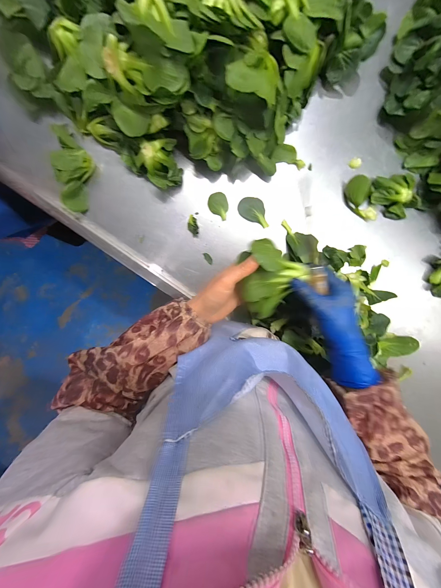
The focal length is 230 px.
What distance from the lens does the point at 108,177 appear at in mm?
416

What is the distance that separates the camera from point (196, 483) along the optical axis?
0.516 ft

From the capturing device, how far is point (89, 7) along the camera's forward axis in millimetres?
315

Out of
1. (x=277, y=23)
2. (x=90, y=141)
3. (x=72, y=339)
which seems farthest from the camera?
(x=72, y=339)

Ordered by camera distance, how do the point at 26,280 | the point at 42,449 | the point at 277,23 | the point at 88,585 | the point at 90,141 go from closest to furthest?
the point at 88,585 < the point at 42,449 < the point at 277,23 < the point at 90,141 < the point at 26,280

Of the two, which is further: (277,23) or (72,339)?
(72,339)

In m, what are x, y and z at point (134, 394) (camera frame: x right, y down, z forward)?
(-0.117, 0.138, 0.311)

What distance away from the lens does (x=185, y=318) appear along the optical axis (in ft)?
0.979

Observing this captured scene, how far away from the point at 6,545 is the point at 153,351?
0.570 feet

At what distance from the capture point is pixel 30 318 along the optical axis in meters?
1.289

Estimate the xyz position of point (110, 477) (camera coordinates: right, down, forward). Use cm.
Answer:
(-7.5, 12.6, 15.5)

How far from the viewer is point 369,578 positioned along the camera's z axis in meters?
0.136

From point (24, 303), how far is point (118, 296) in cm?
49.8

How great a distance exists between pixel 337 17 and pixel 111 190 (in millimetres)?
423

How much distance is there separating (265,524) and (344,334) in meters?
0.218

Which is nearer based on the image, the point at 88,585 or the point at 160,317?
the point at 88,585

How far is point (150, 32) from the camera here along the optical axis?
0.252 meters

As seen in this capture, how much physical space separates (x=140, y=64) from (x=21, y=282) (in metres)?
1.419

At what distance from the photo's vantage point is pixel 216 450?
17.5 cm

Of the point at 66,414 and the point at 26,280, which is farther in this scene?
the point at 26,280

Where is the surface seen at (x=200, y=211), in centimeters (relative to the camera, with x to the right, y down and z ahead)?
(-3.7, -15.4, 42.3)

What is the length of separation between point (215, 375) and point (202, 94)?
369 mm

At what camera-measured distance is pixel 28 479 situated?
18.7 centimetres
